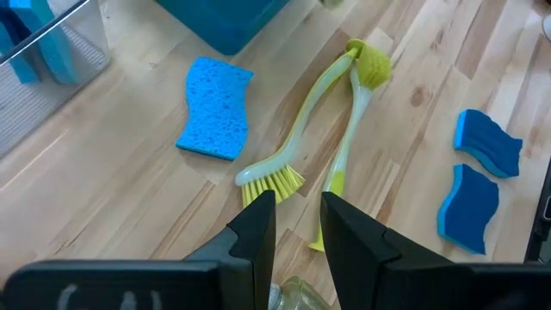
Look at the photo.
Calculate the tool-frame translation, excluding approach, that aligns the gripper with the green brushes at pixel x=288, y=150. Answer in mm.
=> right by 2 mm and down by 42 mm
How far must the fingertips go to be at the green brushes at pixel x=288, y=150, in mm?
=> 198 mm
